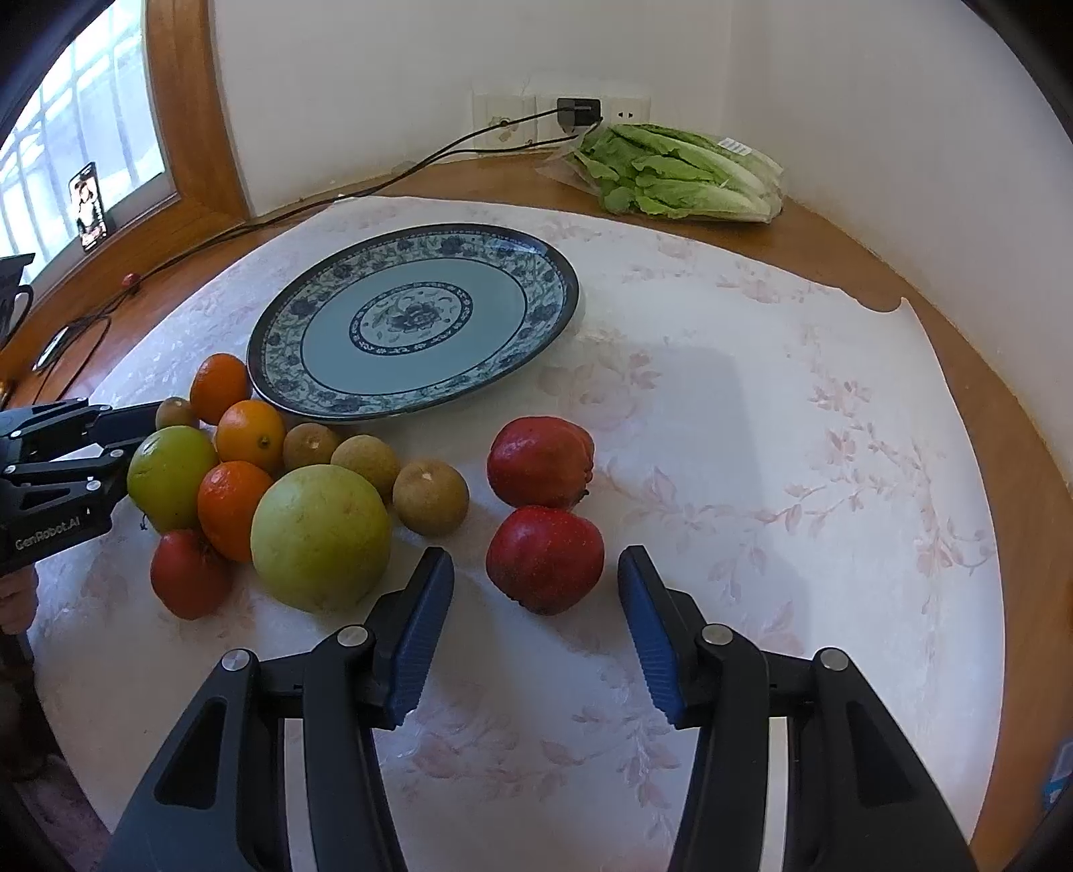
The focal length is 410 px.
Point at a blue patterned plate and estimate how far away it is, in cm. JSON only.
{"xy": [411, 319], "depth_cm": 20.0}
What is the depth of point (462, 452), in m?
0.15
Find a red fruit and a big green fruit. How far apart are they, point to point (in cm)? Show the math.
Red fruit: at (545, 555), depth ~ 10.1 cm
Big green fruit: at (322, 525), depth ~ 9.2 cm
Gap across the image ~ 5.6 cm
Depth gap = 10.1 - 9.2 = 0.9 cm
Straight-line distance = sqrt(gap across the image**2 + depth gap**2) = sqrt(5.6**2 + 0.9**2) = 5.7 cm
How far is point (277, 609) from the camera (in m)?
0.11
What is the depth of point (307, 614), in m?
0.11
